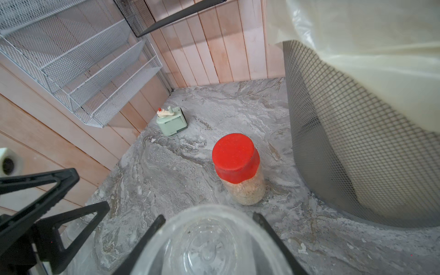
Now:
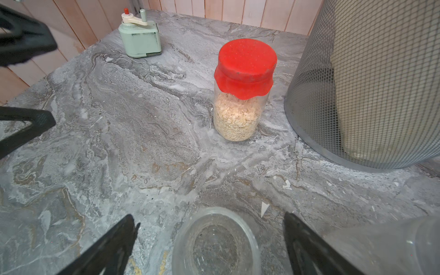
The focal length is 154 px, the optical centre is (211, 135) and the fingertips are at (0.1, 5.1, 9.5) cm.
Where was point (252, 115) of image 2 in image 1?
[252, 187]
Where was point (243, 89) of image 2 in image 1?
[233, 178]
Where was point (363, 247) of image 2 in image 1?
out of view
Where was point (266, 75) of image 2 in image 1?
[247, 165]
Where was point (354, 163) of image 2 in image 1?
[378, 221]
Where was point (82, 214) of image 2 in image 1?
out of view
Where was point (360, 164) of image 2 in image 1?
[385, 223]
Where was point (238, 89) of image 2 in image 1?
[230, 178]
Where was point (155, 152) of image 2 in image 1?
[186, 220]
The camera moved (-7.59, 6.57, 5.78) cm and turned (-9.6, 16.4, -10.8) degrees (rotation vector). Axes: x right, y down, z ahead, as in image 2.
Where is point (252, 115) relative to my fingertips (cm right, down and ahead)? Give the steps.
In image 1: (252, 187)
Lens distortion: small
Corrected for the turn = (252, 187) rotated by (9.6, -16.4, 10.8) degrees = (199, 161)
Shift in x = 199 - 252 = -53 px
Pixels from centre = 199 - 211 = -12 px
Depth = (focal length · move right - pixels from centre · move ahead) / shift = (154 · (-7.59) - (-12) · 5.78) / (-53) = (-1168.86 - (-69.36)) / (-53) = -1099.5 / (-53) = 20.7 cm
Right of the camera ≈ 5.5 cm
Down from the camera ≈ -2.5 cm
Offset = (right, down, depth) - fingertips = (5.5, -2.5, 20.7) - (0.1, 5.1, 9.5) = (5.4, -7.6, 11.2) cm
Between the fingers? no
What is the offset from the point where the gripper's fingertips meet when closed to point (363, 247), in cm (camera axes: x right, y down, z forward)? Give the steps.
In image 1: out of view, so can't triangulate
Depth ≈ 18.4 cm
Right of the camera ≈ 18.3 cm
Down from the camera ≈ 12.5 cm
Offset = (right, down, depth) - fingertips = (18.3, 12.5, 18.4) - (0.1, 5.1, 9.5) = (18.2, 7.4, 8.9) cm
Between the fingers? no
